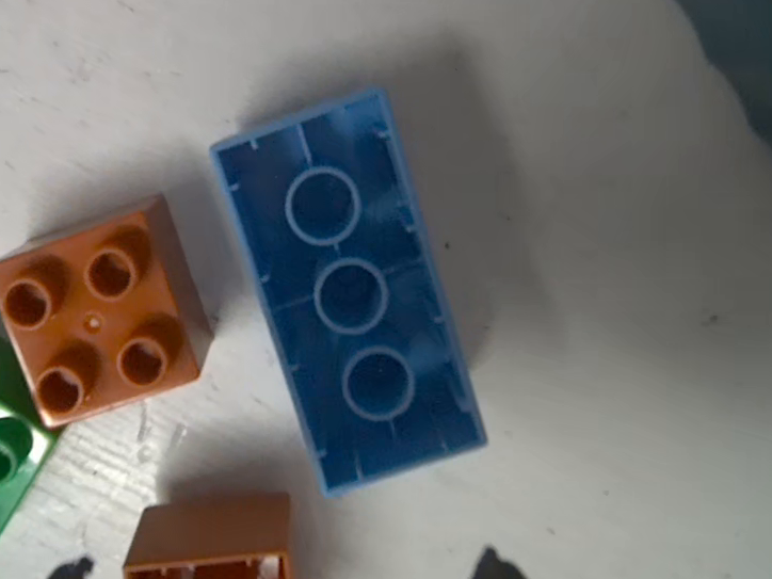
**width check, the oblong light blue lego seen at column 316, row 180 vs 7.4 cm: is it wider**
nope

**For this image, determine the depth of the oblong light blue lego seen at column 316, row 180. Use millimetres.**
around 127 mm

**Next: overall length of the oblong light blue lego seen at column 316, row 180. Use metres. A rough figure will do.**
around 0.06 m

